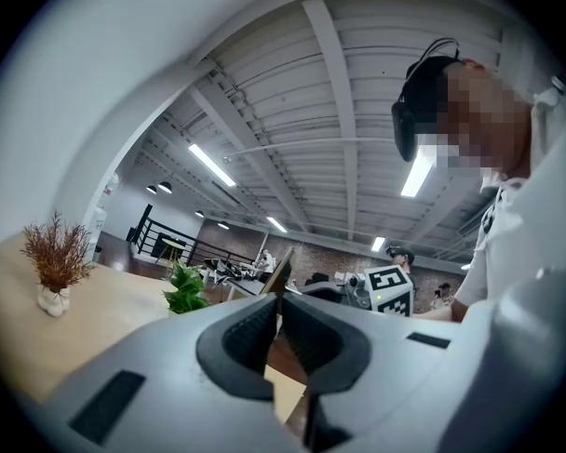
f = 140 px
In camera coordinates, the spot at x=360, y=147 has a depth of 169.5 cm.
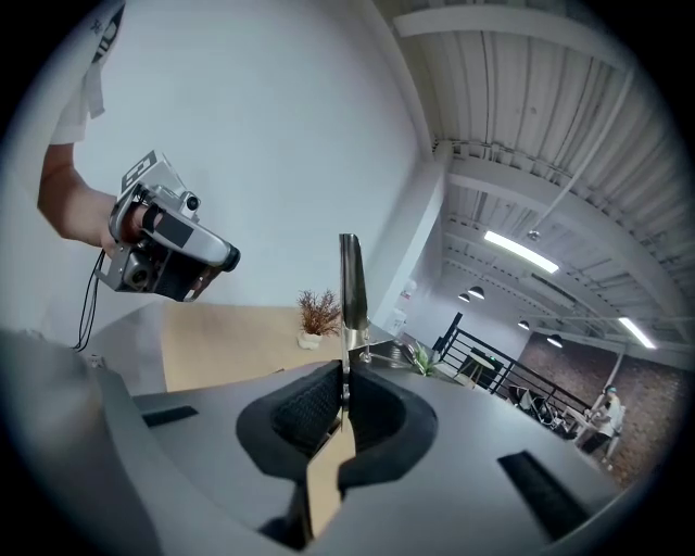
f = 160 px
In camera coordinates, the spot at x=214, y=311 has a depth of 58.5 cm.
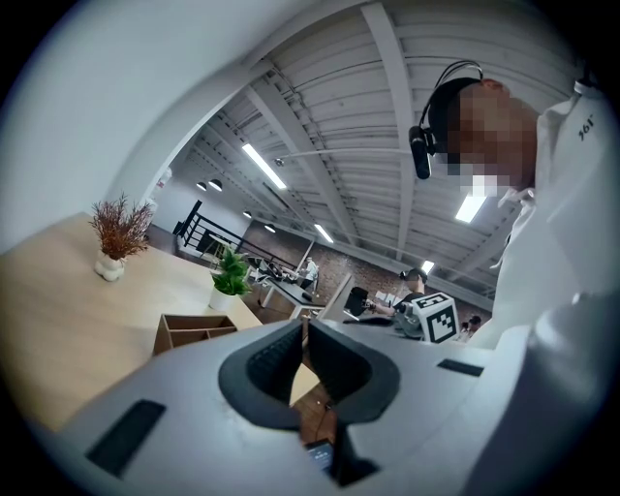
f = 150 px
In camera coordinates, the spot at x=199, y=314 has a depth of 46.2 cm.
